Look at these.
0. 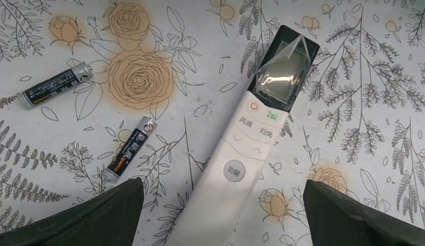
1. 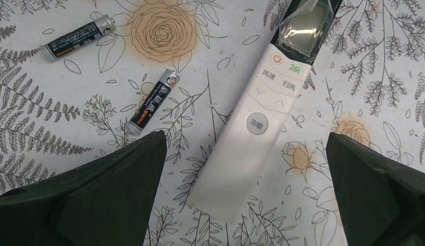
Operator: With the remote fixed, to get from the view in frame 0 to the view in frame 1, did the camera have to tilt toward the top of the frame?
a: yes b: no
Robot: b: no
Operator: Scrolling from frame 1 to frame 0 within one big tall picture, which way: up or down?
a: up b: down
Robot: a: up
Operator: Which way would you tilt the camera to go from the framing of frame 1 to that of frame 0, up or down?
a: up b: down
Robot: a: up
